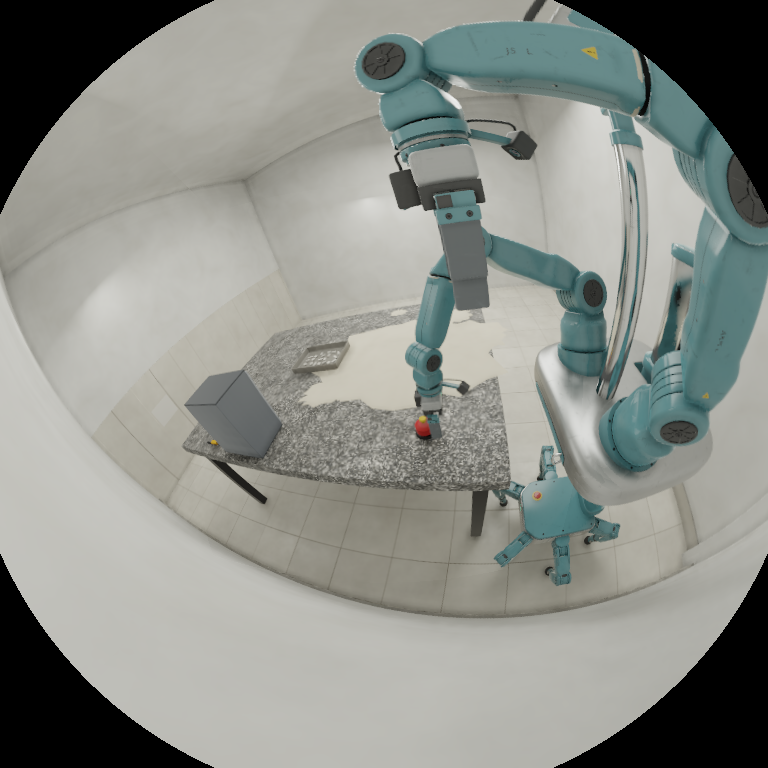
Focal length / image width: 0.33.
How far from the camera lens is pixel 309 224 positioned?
10.337 feet

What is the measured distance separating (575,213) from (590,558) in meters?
2.825

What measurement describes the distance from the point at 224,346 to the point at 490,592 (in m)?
3.489

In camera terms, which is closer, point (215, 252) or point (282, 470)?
point (282, 470)

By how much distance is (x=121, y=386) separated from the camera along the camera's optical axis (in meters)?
1.450

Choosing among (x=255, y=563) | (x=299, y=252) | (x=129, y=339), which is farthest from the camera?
(x=299, y=252)

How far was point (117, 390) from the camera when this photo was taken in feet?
4.612

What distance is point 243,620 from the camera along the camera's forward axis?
0.412ft

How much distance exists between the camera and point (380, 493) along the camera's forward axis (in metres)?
1.433

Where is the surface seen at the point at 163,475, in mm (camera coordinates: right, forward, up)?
(-2271, 1782, -943)

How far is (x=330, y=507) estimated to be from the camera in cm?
143.5

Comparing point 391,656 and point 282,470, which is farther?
point 282,470

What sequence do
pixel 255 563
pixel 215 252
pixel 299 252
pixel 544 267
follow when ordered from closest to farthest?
1. pixel 544 267
2. pixel 255 563
3. pixel 215 252
4. pixel 299 252

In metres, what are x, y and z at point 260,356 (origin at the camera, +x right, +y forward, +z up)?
(-0.890, 1.668, 0.198)

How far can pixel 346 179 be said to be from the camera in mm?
2620

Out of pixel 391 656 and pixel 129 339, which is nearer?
pixel 391 656

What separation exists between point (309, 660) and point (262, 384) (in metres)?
1.404

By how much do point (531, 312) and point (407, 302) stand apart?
177.3 cm

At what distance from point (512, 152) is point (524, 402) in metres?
1.762

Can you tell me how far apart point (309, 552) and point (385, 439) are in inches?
39.96

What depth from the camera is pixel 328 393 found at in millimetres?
1071

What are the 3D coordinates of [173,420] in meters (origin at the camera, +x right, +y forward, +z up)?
(-2.230, 2.010, -0.387)

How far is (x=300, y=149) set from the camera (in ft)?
7.649
